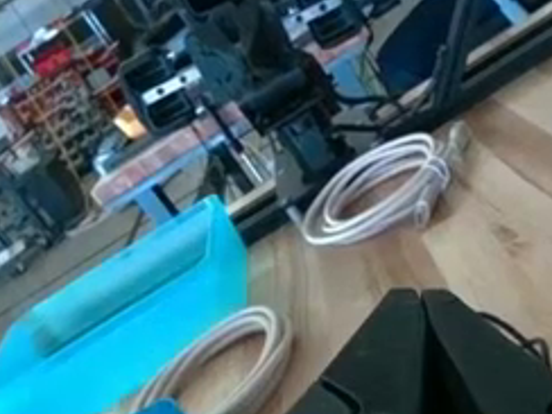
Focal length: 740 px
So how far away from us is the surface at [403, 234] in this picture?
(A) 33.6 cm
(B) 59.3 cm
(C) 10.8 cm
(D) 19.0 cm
B

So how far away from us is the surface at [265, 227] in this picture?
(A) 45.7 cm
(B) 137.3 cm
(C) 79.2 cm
C

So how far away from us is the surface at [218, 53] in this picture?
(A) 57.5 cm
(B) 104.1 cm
A

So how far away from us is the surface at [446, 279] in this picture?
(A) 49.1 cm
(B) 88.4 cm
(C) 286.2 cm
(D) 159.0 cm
A

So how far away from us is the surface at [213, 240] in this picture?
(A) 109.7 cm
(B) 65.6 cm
B

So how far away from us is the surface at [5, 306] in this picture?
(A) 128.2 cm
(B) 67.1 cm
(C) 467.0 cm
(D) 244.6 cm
C

